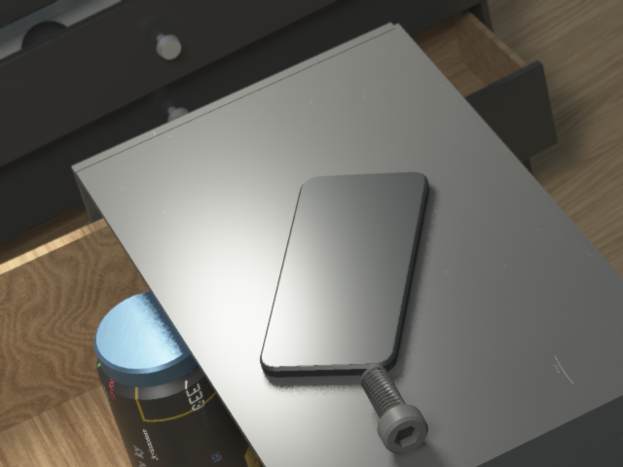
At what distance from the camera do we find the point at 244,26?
304.6cm

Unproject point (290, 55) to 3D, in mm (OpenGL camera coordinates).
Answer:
(-25, 211, -3164)

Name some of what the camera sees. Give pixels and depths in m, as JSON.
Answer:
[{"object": "jar", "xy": [163, 393], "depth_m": 1.497}, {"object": "bolt", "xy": [393, 413], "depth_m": 1.364}]

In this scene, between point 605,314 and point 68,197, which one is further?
point 68,197

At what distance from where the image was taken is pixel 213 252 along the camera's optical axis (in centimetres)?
152.3

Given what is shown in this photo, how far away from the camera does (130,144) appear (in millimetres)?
1610

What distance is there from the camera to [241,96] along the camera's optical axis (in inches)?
63.88

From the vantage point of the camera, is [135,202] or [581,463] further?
[135,202]

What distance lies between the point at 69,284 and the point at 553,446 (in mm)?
383

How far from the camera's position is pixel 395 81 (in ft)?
5.262

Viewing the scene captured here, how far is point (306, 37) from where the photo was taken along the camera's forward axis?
3160 mm

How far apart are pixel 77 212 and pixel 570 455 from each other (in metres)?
1.903

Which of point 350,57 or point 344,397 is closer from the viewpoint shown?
point 344,397

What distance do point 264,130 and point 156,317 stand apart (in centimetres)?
14.7

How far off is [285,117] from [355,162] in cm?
6.7

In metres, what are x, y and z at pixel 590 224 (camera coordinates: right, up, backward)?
(0.352, 0.012, -3.352)

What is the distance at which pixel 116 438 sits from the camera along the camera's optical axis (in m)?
1.650

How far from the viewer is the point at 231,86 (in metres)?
3.146
